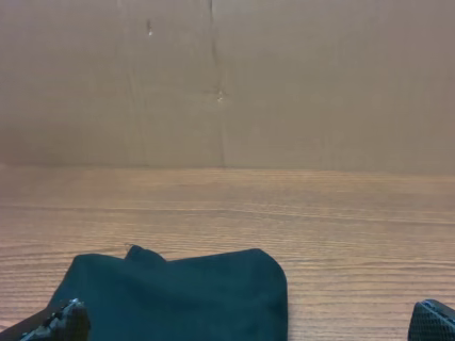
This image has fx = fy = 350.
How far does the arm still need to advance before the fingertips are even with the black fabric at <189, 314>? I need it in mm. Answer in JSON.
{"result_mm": 123}
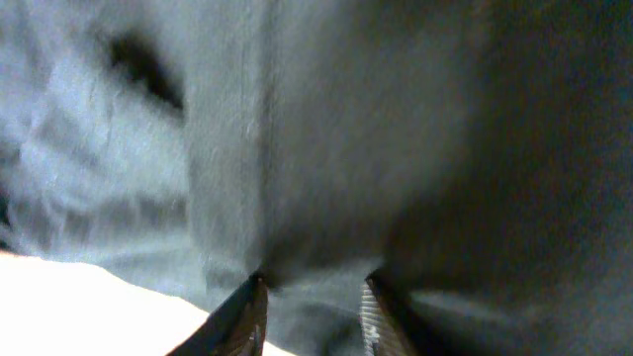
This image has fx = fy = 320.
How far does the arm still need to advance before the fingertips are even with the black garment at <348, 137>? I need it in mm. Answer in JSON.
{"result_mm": 12}
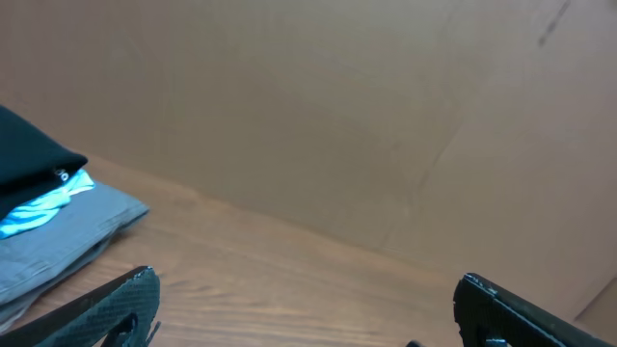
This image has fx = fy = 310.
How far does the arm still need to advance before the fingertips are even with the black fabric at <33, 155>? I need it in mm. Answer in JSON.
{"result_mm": 223}
